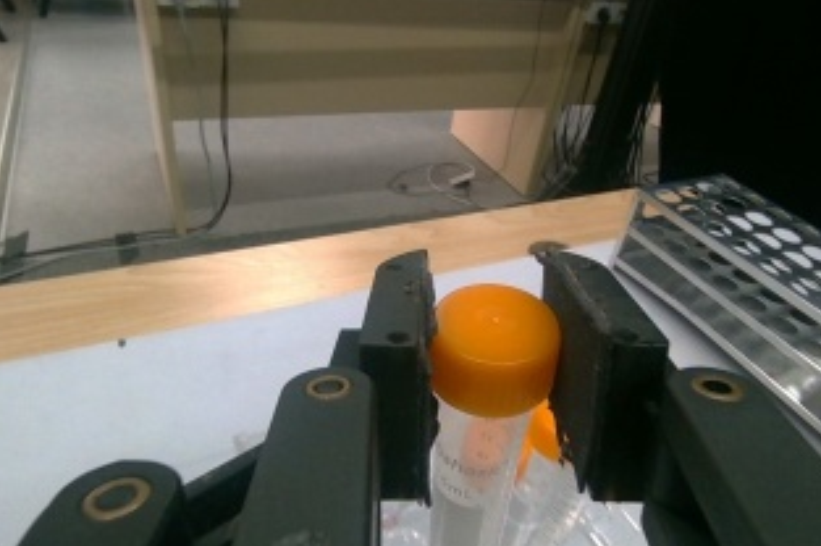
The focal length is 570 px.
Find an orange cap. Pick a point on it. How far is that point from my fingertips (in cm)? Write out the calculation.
Where the fingertips would meet: pixel (477, 301), depth ≈ 11.2 cm
Orange cap: pixel (494, 345), depth ≈ 9.2 cm
Ahead = object depth − fingertip depth = 9.2 − 11.2 = -2.0 cm
Right of the fingertips ≈ 0.1 cm
Down from the fingertips ≈ 0.7 cm
Total distance = √(ahead² + right² + down²) = √((-2.0)² + 0.1² + 0.7²) = 2.1 cm
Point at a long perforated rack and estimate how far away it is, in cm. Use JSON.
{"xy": [764, 282], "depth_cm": 35.2}
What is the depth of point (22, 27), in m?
2.790
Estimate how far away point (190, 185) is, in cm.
179.5
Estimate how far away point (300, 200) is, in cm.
182.1
